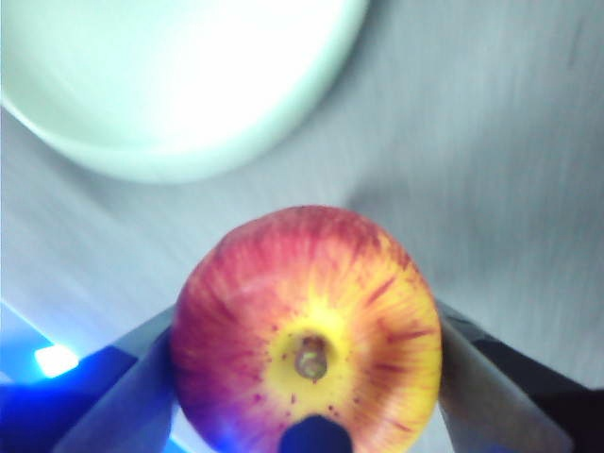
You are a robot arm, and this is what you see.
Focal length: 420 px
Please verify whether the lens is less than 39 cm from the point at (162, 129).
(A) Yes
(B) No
A
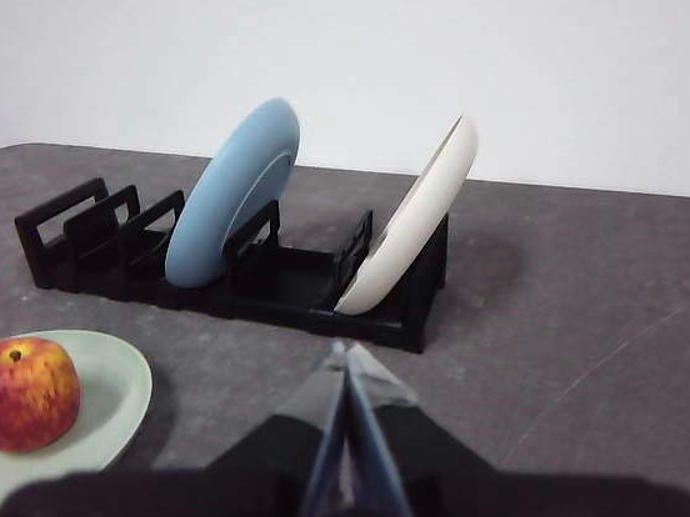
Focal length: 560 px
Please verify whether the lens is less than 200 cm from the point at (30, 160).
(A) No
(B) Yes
B
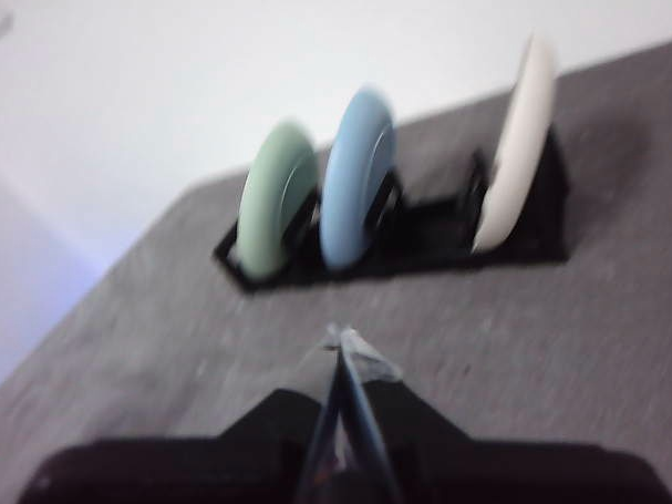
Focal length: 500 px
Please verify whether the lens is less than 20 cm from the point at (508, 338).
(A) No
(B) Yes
A
